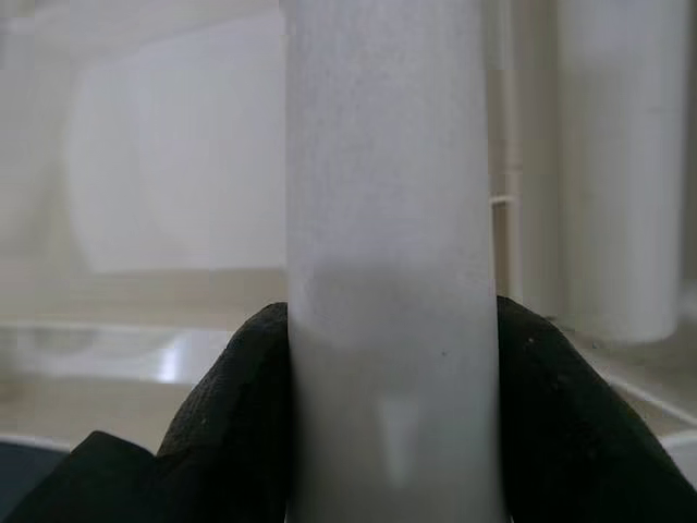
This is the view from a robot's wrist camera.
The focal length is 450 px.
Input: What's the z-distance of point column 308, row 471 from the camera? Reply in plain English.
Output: The estimated depth of point column 308, row 471 from the camera is 7.5 centimetres.
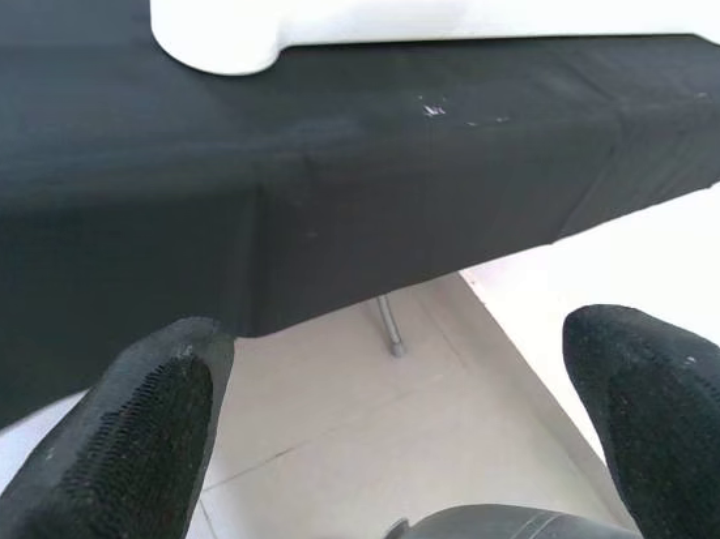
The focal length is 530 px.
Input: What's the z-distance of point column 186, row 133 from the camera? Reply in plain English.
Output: The estimated depth of point column 186, row 133 from the camera is 22.5 centimetres.
